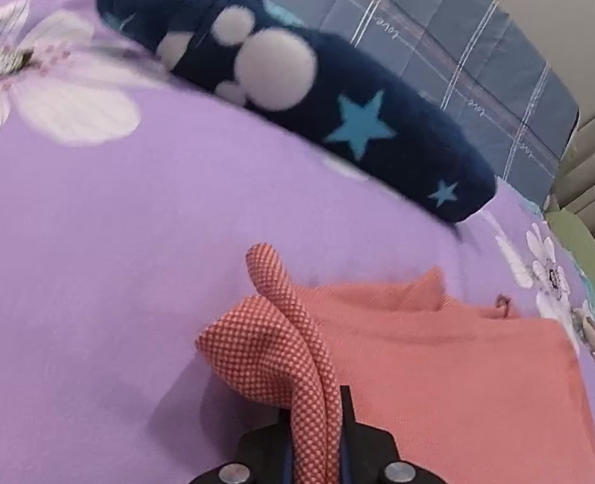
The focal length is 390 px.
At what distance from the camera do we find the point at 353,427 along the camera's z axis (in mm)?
92

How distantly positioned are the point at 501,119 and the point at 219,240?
3.599ft

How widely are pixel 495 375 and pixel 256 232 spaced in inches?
6.94

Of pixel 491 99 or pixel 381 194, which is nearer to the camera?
pixel 381 194

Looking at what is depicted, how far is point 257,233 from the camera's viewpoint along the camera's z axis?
0.185 m

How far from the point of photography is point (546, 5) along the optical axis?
95.4 centimetres

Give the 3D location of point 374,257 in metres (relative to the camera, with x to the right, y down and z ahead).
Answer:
(0.046, 0.009, 0.229)

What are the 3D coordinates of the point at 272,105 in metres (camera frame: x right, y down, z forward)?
(-0.019, -0.104, 0.280)

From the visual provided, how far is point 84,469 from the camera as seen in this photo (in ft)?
0.269

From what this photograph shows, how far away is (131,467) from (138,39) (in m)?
0.291

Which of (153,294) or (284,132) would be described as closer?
(153,294)

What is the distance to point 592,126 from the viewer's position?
130.4cm

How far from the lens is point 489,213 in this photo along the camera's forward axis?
0.571 meters

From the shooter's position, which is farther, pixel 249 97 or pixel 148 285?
pixel 249 97

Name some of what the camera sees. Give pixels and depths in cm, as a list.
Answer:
- purple flowered bedsheet [9, 283]: 10.2 cm
- blue-grey plaid quilt [417, 19]: 78.7 cm
- small coral-orange garment [455, 370]: 19.4 cm

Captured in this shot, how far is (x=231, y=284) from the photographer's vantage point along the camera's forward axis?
15.7cm

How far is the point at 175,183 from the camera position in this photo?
0.576 ft

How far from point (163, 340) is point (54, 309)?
0.040 metres
